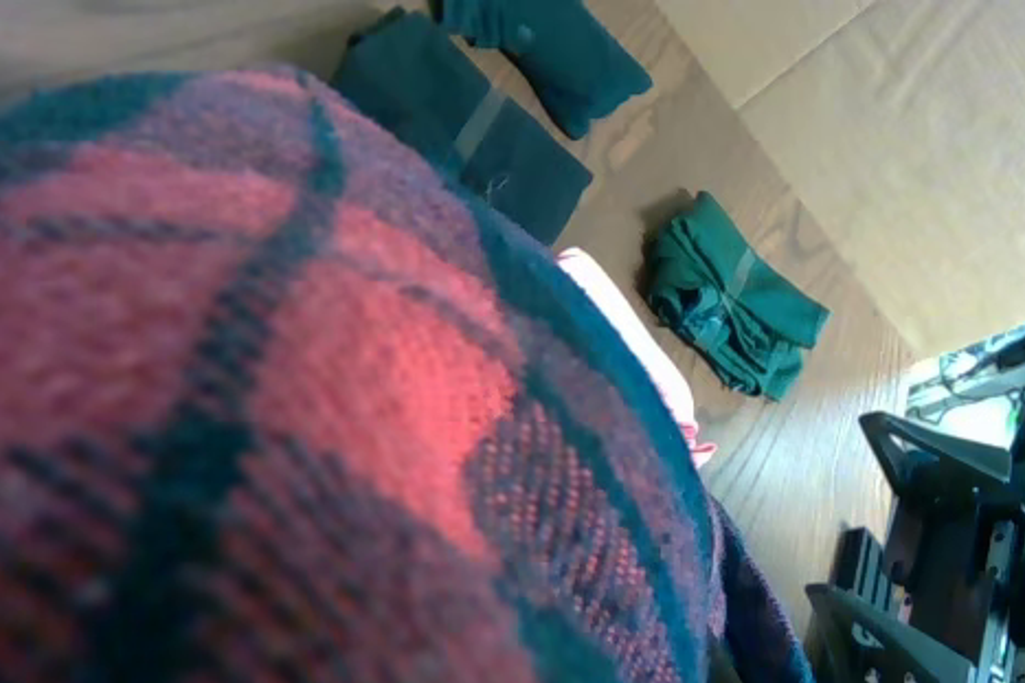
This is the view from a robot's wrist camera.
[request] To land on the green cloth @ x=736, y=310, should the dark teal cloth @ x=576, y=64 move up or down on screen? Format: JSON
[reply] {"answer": "down"}
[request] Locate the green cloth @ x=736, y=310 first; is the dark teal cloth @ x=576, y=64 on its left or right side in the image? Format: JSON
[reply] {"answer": "left"}
